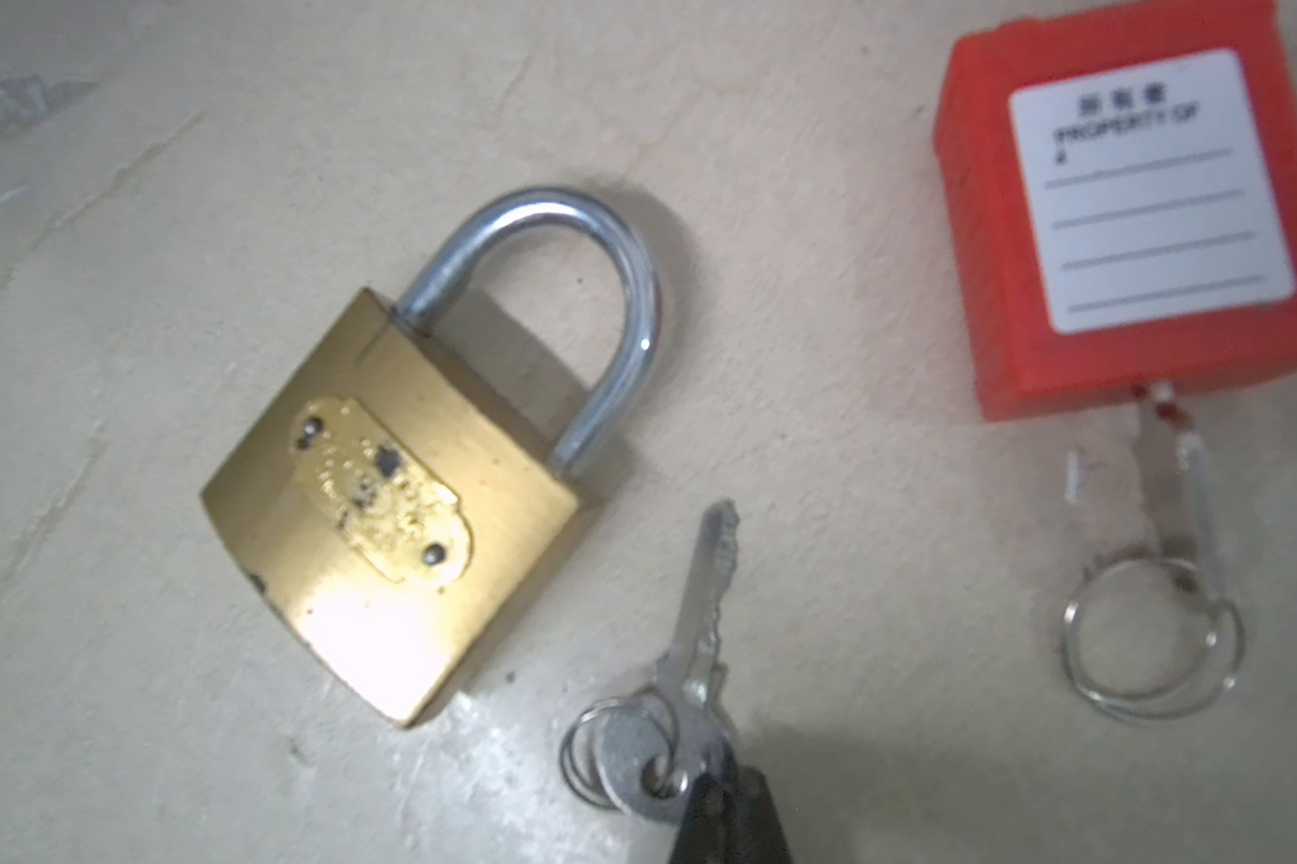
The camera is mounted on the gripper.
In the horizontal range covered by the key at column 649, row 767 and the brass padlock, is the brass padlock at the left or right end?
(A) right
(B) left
B
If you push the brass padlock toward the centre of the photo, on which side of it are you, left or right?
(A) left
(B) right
A
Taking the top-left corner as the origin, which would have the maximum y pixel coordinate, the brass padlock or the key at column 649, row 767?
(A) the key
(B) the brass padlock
A
